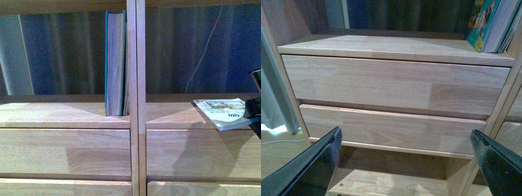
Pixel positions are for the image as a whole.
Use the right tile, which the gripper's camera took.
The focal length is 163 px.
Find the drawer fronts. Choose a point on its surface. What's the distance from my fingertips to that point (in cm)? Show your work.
Where the fingertips would meet: at (405, 134), depth ≈ 10.2 cm
Drawer fronts: at (395, 83), depth ≈ 40.6 cm
Ahead = object depth - fingertip depth = 40.6 - 10.2 = 30.4 cm
Right of the fingertips ≈ 0.2 cm
Down from the fingertips ≈ -6.1 cm
Total distance = √(ahead² + right² + down²) = √(30.4² + 0.2² + (-6.1)²) = 31.0 cm
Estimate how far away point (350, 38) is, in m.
0.488
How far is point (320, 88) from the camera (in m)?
0.446
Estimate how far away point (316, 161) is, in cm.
7.2
